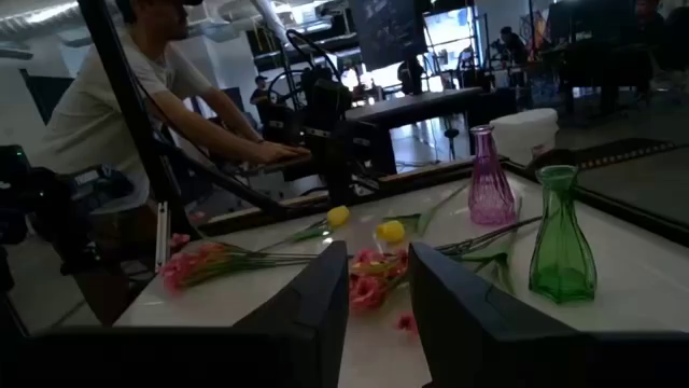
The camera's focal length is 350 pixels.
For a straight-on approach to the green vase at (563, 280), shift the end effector 20 centimeters right and 14 centimeters down.
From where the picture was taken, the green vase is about 34 centimeters away.
